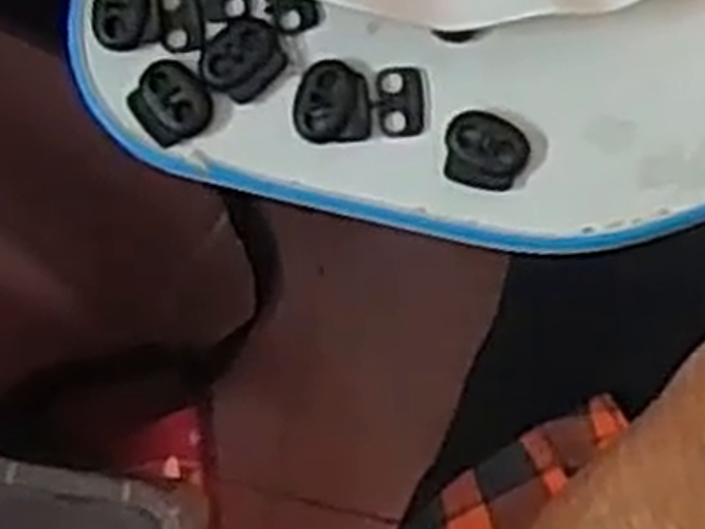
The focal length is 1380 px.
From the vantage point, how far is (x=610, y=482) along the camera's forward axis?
0.28m

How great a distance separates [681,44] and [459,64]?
0.186ft

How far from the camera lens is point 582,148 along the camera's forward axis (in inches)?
13.66

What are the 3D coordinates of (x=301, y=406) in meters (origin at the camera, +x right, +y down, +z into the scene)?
(-0.036, 0.105, 1.043)

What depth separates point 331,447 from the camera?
1.05 m

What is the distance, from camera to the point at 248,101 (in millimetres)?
357

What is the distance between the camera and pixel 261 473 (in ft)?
3.41

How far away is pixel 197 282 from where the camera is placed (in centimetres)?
100.8

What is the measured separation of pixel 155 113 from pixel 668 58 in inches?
5.20

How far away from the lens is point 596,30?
343mm

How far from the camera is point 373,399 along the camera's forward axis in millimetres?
1052

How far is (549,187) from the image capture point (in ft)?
1.14

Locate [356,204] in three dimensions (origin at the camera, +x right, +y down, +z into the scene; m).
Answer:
(0.001, -0.015, 0.354)

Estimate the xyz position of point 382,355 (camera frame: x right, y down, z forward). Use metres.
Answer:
(0.024, 0.068, 1.051)
